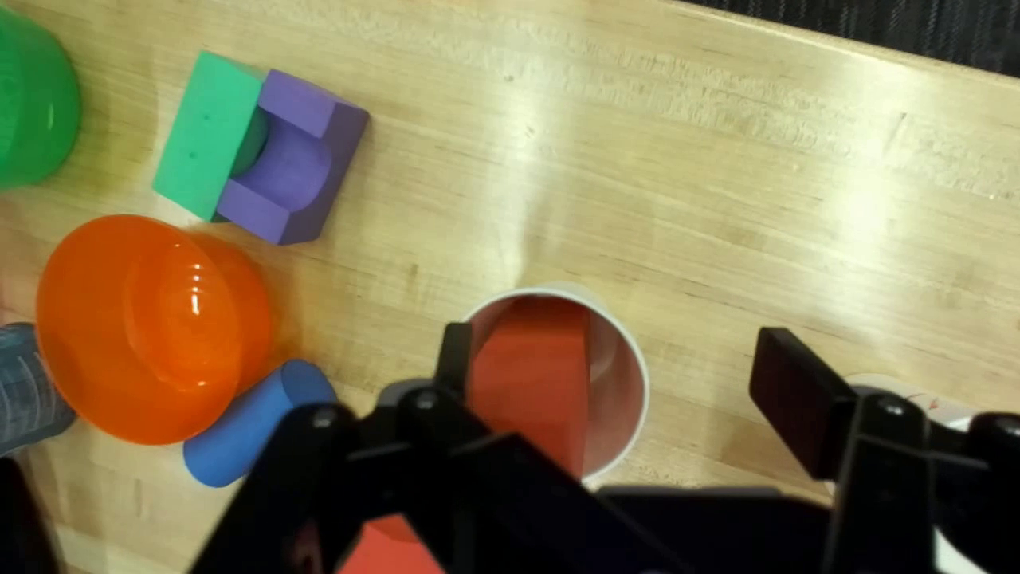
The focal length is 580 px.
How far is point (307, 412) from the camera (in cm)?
10.8
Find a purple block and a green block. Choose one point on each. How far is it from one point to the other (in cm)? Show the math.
Purple block: pixel (277, 198), depth ≈ 29.1 cm
Green block: pixel (221, 124), depth ≈ 28.2 cm
Offset across the image ≈ 4.1 cm
Depth offset = 29.1 − 28.2 = 0.9 cm
Total distance = √(offset across the image² + depth offset²) = √(4.1² + 0.9²) = 4.2 cm
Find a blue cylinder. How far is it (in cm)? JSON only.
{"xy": [225, 449], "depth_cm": 30.3}
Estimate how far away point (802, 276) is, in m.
0.281
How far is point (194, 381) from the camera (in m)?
0.345
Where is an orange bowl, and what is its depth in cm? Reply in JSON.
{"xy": [150, 300], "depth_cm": 34.0}
